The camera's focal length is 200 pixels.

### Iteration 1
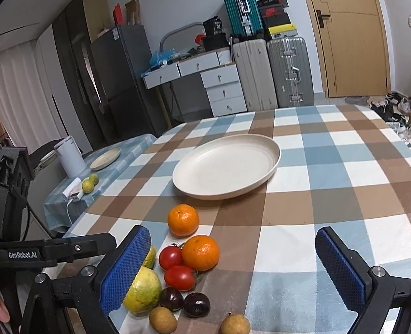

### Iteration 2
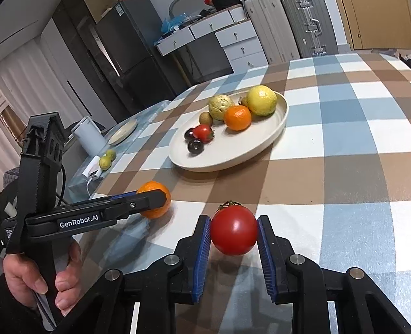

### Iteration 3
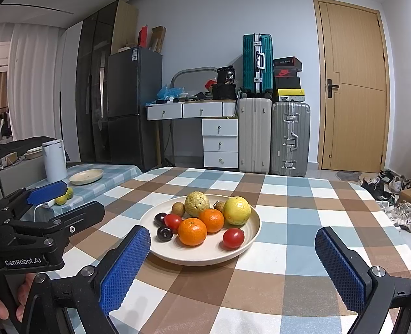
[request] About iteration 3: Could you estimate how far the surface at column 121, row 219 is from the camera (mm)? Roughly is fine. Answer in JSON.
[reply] {"answer_mm": 430}
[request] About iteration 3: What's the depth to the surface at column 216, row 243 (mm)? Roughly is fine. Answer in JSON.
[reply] {"answer_mm": 332}
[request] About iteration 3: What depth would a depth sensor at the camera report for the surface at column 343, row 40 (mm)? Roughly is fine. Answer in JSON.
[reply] {"answer_mm": 2120}
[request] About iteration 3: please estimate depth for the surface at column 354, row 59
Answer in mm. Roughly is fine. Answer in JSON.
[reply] {"answer_mm": 2154}
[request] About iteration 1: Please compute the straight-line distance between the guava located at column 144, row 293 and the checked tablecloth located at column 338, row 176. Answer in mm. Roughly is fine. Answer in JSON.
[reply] {"answer_mm": 349}
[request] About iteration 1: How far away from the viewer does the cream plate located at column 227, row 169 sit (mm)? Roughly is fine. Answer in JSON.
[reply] {"answer_mm": 421}
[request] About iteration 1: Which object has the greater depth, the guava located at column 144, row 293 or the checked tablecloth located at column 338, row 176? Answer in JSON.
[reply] {"answer": "checked tablecloth"}
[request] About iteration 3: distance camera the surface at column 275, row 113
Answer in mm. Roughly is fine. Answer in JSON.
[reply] {"answer_mm": 2009}
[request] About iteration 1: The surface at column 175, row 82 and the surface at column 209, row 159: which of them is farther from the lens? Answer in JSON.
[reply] {"answer": "surface at column 175, row 82"}
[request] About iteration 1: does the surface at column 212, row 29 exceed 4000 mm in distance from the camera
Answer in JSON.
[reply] {"answer": false}
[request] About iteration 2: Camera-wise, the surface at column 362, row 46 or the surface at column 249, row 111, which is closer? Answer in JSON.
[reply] {"answer": "surface at column 249, row 111"}
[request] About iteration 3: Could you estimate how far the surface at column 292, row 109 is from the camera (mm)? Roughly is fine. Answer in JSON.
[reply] {"answer_mm": 1911}
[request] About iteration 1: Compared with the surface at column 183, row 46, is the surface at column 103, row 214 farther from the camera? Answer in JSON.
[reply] {"answer": false}
